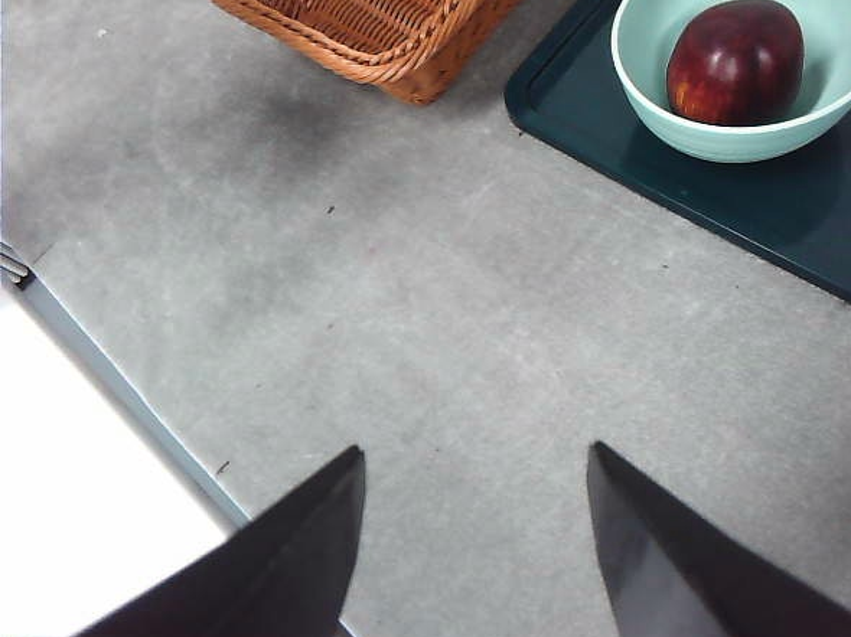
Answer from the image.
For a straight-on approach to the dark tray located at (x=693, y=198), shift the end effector 11 cm to the right and 1 cm up.
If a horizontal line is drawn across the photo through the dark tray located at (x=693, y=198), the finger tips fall below it.
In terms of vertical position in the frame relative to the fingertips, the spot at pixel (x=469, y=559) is further down.
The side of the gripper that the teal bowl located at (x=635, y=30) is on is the right.
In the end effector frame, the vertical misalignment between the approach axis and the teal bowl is 8 cm up.
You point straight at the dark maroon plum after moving 12 cm to the right and 7 cm up.
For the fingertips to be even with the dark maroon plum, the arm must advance 21 cm.
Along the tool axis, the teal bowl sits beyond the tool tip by 25 cm.
